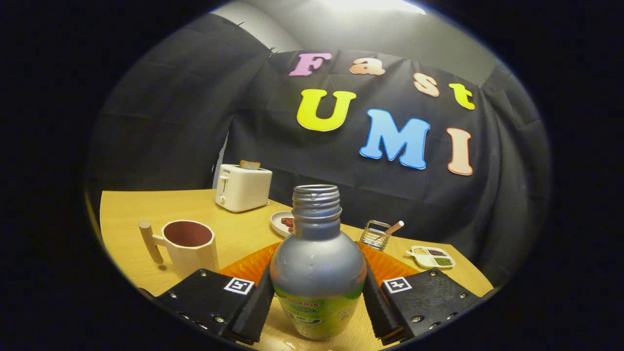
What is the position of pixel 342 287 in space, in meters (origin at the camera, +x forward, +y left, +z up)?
(0.073, -0.016, -0.071)

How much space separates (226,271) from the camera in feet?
0.254

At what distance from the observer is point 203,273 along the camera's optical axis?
0.199 ft

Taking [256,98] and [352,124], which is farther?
[256,98]

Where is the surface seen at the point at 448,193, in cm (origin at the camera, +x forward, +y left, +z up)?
(57.2, -64.0, -6.5)

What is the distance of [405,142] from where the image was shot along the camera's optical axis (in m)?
0.648

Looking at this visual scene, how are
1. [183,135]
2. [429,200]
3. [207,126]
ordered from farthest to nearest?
[207,126], [183,135], [429,200]

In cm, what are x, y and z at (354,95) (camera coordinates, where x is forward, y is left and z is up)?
(72.4, -20.8, 53.4)

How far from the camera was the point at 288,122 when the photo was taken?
813mm

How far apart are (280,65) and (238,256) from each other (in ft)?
4.506

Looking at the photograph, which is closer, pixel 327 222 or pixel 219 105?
pixel 327 222

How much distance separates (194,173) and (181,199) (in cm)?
57.9

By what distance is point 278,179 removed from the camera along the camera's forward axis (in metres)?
0.807

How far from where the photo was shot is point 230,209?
0.426m

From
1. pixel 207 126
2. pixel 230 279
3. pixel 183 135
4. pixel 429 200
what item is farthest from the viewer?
pixel 207 126

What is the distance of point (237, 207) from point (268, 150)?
49.4cm

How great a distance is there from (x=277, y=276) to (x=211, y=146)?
3.659 ft

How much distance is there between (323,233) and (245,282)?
58 mm

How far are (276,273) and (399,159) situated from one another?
2.382ft

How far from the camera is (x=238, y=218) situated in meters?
0.398

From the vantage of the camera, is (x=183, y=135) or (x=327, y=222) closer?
(x=327, y=222)

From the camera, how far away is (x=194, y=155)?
799 mm

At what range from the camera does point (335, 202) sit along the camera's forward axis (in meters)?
0.093
